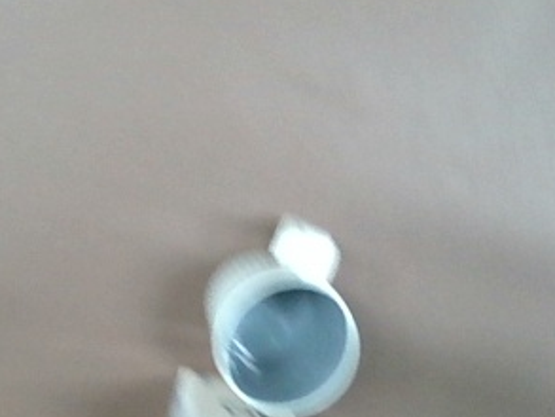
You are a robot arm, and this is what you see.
From where the picture was taken, the spot at column 432, row 16 is about 20.5 in away.
Seen from the camera, the spot at column 205, row 235 lies at a depth of 19.9 in.
Along the camera's viewing axis, the spot at column 139, row 118 is 19.4 in out.
In the real scene, the spot at column 205, row 235 and the spot at column 283, row 110 are separated by 4.0 in, point to point.
